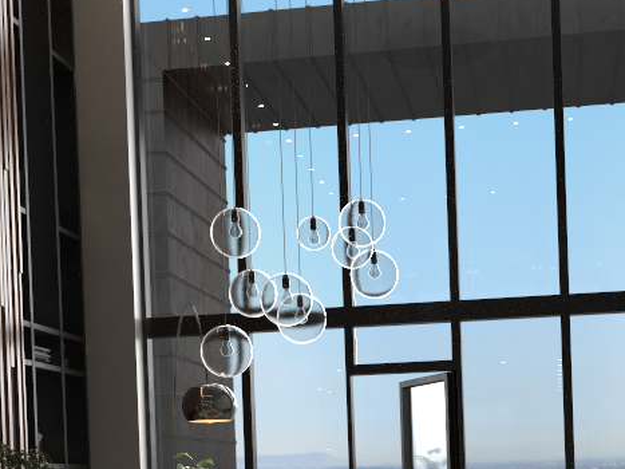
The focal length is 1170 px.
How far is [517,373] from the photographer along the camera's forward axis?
9182mm

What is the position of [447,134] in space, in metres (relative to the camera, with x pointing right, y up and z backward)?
(1.07, 0.76, -9.57)

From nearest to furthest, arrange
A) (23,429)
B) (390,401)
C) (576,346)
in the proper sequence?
1. (23,429)
2. (576,346)
3. (390,401)

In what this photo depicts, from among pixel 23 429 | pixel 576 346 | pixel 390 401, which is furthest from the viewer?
pixel 390 401

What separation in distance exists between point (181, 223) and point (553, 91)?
3161 millimetres

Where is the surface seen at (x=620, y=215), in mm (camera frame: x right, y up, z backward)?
(2398, 157, -9263)

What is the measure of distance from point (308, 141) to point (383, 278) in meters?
4.19

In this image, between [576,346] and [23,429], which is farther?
[576,346]

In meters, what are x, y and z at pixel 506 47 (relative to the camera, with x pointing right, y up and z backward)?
(1.54, 1.44, -9.72)

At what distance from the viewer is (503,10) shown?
978 cm

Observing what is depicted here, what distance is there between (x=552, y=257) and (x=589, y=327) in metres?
0.62

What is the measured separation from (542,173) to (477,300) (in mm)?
1127

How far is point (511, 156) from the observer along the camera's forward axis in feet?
31.3

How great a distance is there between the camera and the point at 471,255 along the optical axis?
9.45m

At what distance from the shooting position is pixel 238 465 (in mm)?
9488

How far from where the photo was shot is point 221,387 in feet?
22.3

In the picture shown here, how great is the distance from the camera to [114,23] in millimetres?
10149

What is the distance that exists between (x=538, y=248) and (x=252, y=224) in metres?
4.13

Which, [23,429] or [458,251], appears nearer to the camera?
[23,429]

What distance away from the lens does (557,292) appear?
9245 millimetres

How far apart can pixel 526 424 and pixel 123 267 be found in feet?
11.4

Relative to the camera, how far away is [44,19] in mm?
9727
